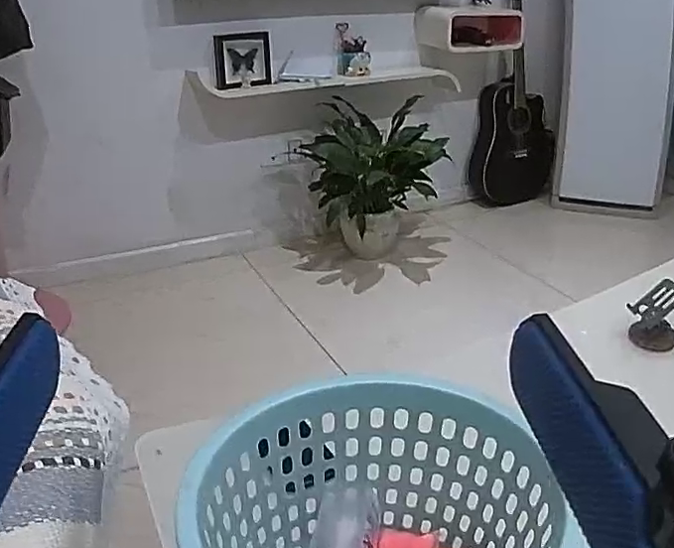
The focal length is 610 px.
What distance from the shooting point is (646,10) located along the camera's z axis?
6.705 feet

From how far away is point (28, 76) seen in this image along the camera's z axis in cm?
161.3

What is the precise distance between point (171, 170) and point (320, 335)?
75.6 centimetres

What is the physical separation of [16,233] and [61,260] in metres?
0.180

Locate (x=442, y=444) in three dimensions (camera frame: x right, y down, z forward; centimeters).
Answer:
(9.1, 14.8, 50.9)

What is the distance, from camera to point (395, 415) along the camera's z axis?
0.514 m

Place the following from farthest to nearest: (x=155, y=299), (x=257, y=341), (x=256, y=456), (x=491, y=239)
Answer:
(x=491, y=239)
(x=155, y=299)
(x=257, y=341)
(x=256, y=456)

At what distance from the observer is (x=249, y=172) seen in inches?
82.64

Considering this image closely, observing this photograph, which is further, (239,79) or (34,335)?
(239,79)

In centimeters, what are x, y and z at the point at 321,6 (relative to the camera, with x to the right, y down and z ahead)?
(-4.7, -91.3, 195.9)

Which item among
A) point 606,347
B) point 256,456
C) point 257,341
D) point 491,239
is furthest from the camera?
point 491,239

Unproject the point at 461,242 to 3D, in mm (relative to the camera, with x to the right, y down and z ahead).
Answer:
(464, -109, 2263)

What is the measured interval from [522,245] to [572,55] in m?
0.813

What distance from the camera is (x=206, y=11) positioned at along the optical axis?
178.7 centimetres

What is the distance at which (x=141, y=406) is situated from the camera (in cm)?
142.6

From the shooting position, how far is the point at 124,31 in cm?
169.4

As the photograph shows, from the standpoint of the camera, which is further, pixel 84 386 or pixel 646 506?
pixel 84 386

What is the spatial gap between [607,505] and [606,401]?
18 millimetres

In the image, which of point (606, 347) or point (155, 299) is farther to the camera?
point (155, 299)

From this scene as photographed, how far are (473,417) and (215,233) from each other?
1.762m

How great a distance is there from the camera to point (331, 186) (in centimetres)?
199.3

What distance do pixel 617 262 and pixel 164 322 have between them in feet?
5.122

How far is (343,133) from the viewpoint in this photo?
198.8 centimetres
